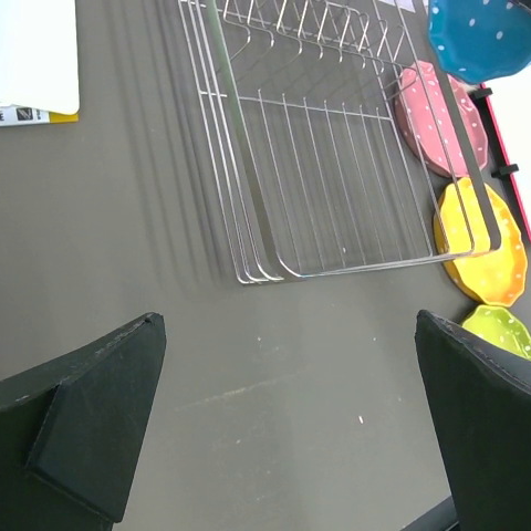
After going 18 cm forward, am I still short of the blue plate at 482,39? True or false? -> True
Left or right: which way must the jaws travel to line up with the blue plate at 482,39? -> Right
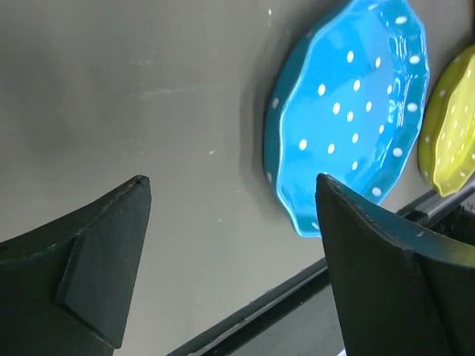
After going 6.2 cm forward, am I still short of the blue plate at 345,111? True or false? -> True
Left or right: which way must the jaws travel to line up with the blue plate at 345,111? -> Right
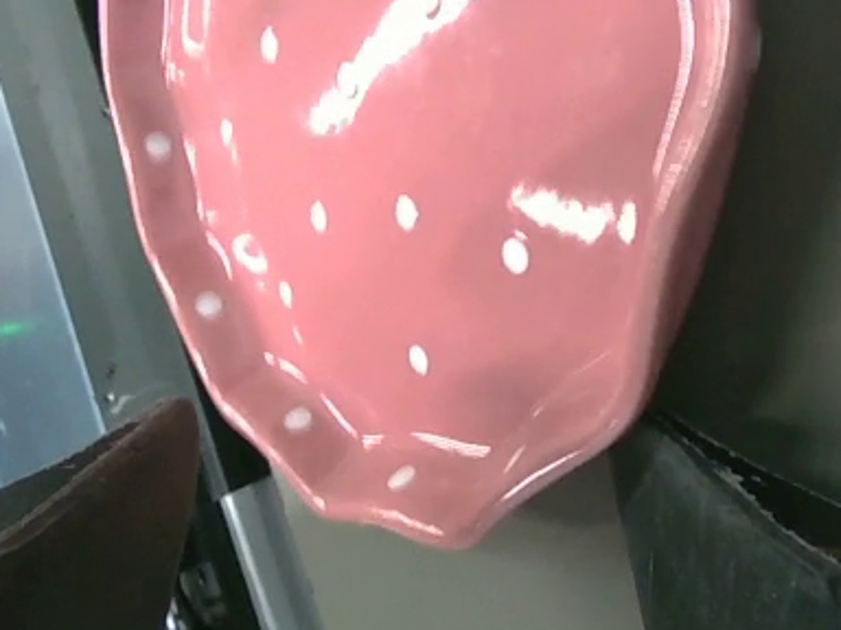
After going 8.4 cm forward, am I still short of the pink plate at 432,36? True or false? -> False
